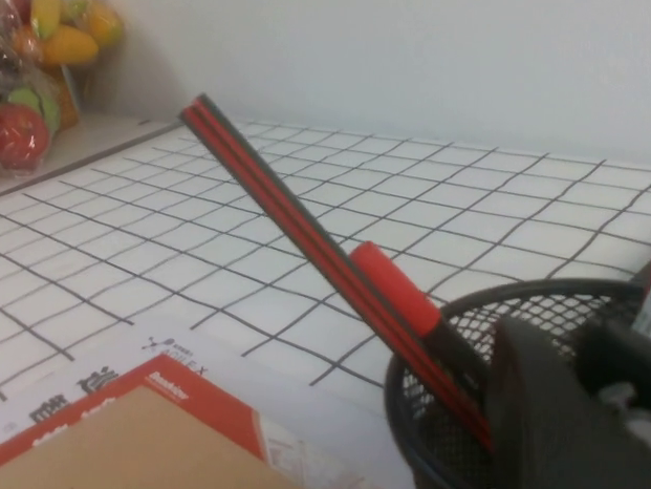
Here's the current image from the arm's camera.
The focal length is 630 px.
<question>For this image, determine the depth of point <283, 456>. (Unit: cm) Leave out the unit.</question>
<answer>23.9</answer>
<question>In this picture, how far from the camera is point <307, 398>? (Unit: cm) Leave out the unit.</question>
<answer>29.6</answer>
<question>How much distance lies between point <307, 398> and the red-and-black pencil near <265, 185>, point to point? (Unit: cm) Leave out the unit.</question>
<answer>19.8</answer>
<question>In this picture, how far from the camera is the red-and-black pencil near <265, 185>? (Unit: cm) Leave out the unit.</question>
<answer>11.7</answer>
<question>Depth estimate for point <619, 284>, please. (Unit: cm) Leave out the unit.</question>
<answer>29.7</answer>
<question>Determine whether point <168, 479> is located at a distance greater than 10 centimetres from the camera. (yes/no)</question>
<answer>Yes</answer>
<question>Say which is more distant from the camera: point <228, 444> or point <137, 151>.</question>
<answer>point <137, 151></answer>
